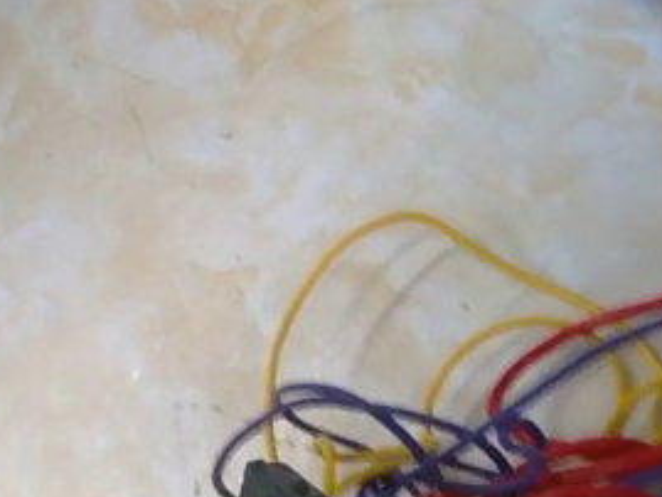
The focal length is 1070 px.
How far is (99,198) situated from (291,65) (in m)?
0.061

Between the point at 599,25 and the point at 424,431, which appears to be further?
the point at 599,25

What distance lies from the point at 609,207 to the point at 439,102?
0.154ft

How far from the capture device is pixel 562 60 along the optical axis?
9.81 inches

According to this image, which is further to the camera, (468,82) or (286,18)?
(286,18)

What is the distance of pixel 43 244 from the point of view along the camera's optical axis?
285 millimetres

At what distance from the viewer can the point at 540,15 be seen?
0.255 m

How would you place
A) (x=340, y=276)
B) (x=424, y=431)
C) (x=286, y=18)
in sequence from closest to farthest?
(x=424, y=431) < (x=340, y=276) < (x=286, y=18)

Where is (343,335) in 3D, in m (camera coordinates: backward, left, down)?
(-0.242, -0.002, 0.020)

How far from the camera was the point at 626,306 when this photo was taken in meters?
0.222

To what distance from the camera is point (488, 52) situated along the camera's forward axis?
25.7cm

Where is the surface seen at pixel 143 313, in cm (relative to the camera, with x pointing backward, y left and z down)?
(-26.4, 4.7, 1.6)

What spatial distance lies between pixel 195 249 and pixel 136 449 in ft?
0.170

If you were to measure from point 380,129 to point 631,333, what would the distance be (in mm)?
76

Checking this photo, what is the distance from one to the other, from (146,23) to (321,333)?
0.112 meters

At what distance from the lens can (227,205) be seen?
0.267 meters

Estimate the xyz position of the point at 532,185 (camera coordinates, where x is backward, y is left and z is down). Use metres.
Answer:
(-0.240, -0.041, -0.013)

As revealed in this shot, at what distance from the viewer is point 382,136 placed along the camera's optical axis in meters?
0.258

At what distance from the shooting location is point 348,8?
0.906 ft

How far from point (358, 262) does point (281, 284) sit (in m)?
0.019

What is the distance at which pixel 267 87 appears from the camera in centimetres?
27.7

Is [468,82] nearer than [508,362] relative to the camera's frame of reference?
No

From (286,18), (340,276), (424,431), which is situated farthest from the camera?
(286,18)
